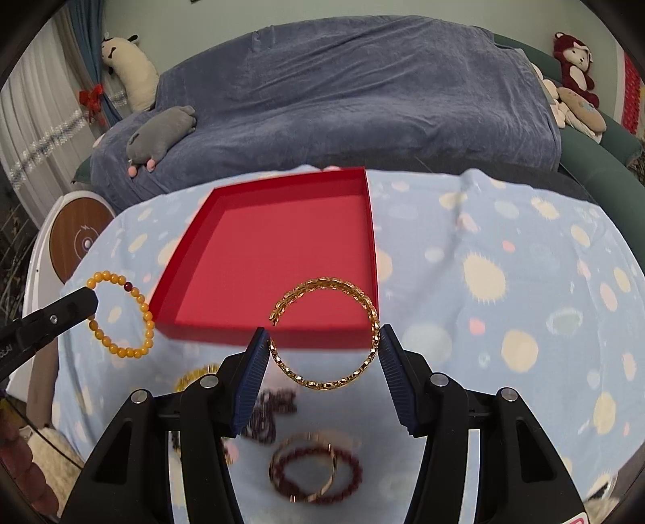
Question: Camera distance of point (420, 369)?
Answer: 3.3 in

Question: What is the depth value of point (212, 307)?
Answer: 10.7 in

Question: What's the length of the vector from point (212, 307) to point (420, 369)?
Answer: 9.9 in

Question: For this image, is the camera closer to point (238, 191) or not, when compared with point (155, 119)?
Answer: yes

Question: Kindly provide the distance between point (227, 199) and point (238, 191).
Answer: 1.1 in

